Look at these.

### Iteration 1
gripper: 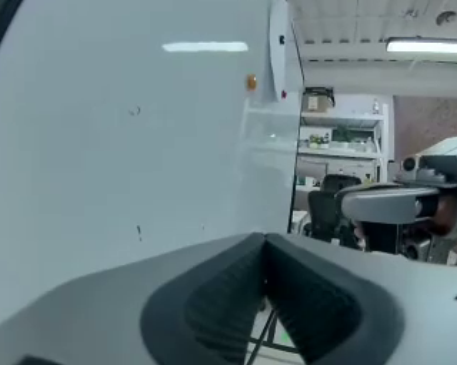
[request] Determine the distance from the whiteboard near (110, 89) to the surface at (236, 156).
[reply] 287 mm

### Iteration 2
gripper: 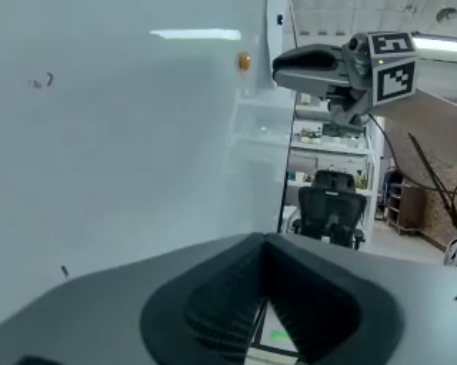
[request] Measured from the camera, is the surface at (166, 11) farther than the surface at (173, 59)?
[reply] no
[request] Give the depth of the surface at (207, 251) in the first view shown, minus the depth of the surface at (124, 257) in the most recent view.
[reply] -84 mm
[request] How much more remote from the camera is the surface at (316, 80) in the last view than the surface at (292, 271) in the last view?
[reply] 139 mm

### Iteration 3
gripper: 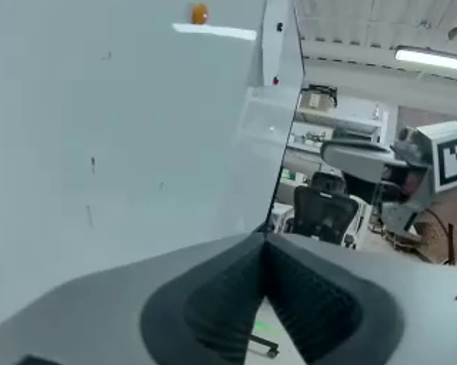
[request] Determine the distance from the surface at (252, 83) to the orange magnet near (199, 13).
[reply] 297 mm
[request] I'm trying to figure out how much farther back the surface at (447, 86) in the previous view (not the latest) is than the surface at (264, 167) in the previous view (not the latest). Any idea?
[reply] 1234 mm
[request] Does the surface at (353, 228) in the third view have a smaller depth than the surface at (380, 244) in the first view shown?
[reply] no
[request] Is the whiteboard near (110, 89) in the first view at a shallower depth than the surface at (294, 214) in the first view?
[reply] yes
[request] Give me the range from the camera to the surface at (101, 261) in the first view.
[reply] 180 mm
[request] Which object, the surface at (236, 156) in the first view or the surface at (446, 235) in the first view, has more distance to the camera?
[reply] the surface at (236, 156) in the first view
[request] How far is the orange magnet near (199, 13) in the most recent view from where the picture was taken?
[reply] 265 mm
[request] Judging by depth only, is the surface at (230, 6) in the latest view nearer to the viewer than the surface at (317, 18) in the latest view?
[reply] yes
